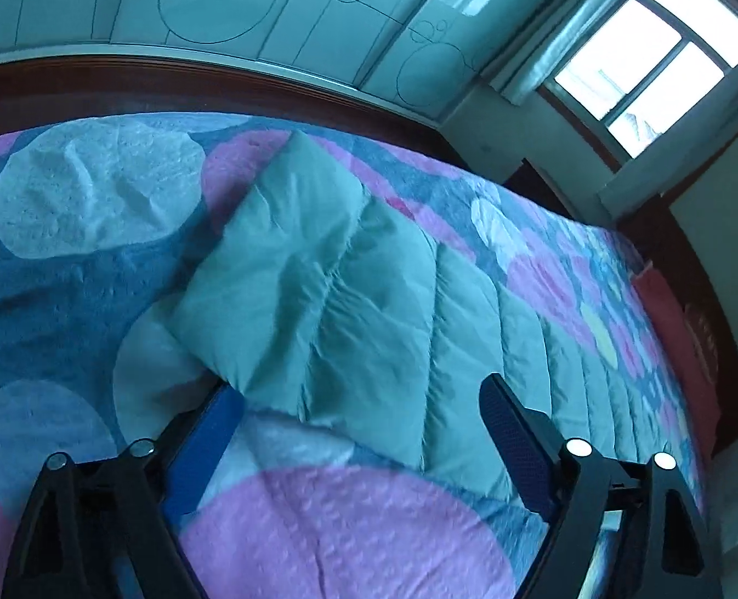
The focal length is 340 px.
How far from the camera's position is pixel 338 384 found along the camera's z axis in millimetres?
115

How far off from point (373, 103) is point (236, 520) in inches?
82.43

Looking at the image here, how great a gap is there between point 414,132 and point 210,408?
228.9 centimetres

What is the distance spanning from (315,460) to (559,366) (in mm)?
183

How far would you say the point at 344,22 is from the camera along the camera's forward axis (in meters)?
1.230

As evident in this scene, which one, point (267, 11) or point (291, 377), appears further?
point (267, 11)

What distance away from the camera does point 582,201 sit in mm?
1602

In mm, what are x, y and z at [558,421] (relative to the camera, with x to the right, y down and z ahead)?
(118, 77, 177)

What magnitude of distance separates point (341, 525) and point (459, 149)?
2.415 meters

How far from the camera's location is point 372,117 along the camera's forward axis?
1822mm

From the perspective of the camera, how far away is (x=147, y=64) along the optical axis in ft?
3.116

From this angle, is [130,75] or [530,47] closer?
[130,75]

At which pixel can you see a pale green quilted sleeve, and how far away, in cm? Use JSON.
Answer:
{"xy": [319, 287], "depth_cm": 13.3}

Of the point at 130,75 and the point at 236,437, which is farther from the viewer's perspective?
the point at 130,75

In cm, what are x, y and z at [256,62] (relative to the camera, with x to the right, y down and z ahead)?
(-53.0, -112.0, 124.5)

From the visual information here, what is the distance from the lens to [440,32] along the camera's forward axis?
4.701ft

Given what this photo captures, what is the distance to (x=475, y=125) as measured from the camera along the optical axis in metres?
2.013

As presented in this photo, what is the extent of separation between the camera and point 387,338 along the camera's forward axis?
135 mm
